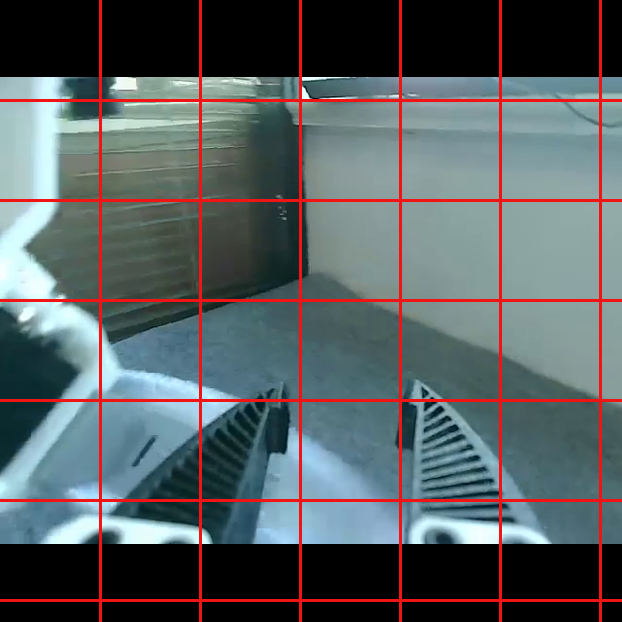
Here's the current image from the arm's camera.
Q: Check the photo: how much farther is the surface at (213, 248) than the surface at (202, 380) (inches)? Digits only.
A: 7.8
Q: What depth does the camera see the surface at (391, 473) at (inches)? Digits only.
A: 13.7
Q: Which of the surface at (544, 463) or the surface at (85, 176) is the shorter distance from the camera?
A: surface at (544, 463)
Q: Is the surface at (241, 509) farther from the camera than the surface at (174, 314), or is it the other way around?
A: surface at (174, 314)
